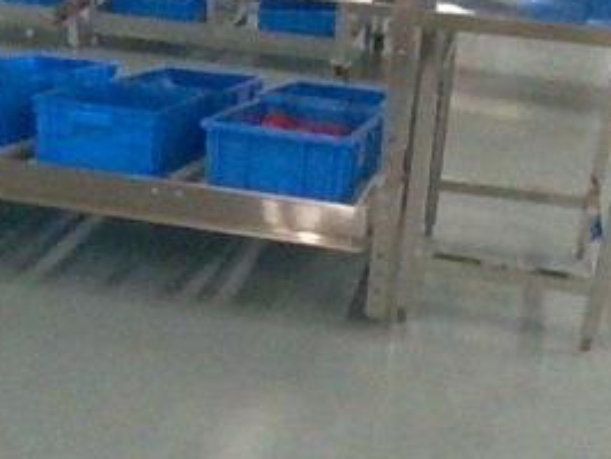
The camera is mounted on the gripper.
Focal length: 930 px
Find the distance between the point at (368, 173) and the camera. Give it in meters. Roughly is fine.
2.3 metres
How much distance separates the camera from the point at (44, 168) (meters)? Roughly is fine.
2.3 metres
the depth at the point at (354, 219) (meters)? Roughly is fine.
2.1 metres
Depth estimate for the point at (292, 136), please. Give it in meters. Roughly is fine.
2.1 metres
